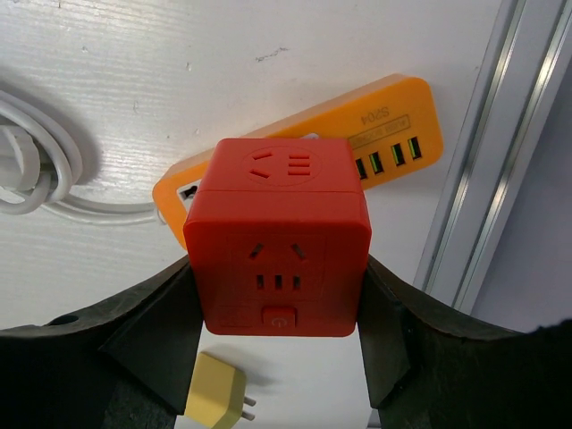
<question>whats closer to the camera the spot at pixel <391, 248> or the spot at pixel <207, 140></question>
<answer>The spot at pixel <207, 140></answer>
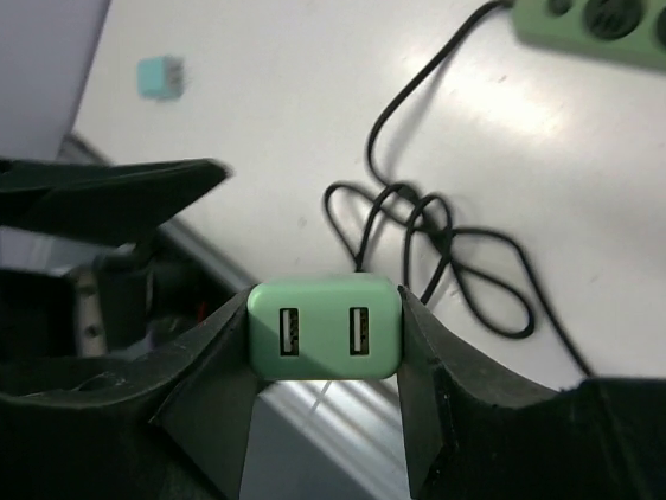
<question>whats closer to the camera the spot at pixel <151, 404> or the spot at pixel <484, 216></question>
<answer>The spot at pixel <151, 404></answer>
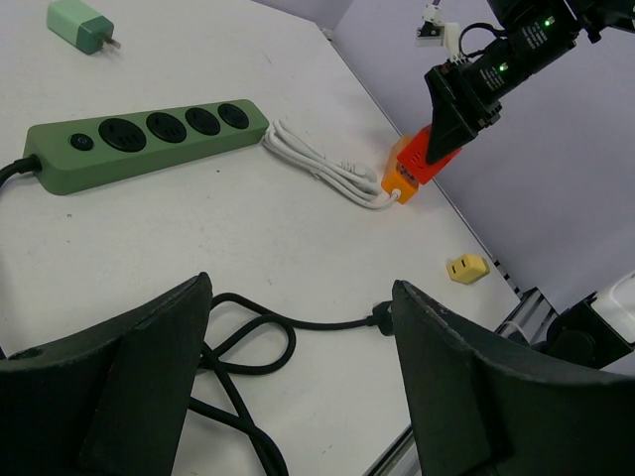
<question>whats closer to the camera the spot at pixel <494, 110> or the spot at pixel <612, 253></question>
<answer>The spot at pixel <494, 110></answer>
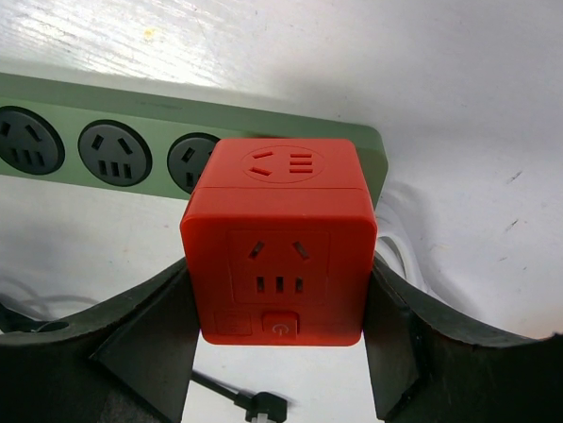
<question>whats closer to the camera the spot at pixel <173, 108> or the spot at pixel <41, 224></question>
<answer>The spot at pixel <173, 108></answer>
